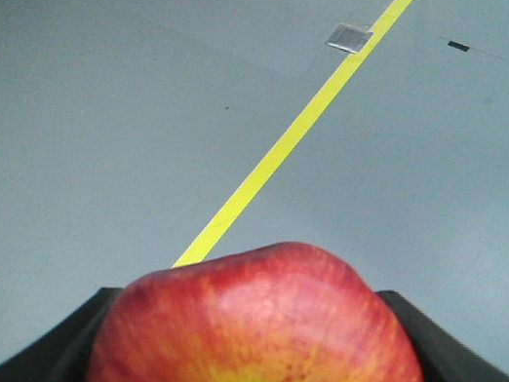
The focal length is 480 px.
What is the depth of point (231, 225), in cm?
129.6
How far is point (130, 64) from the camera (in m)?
1.689
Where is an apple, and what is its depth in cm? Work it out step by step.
Pixel: (264, 350)
Endpoints: (93, 347), (411, 347)
Apparent size = 411 - 93 = 318 px
True size ≈ 6.0 cm
Distance from the camera = focal length · true size / apparent size = 480 · 6.0 / 318 = 9.1 cm
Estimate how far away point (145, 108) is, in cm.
156.8
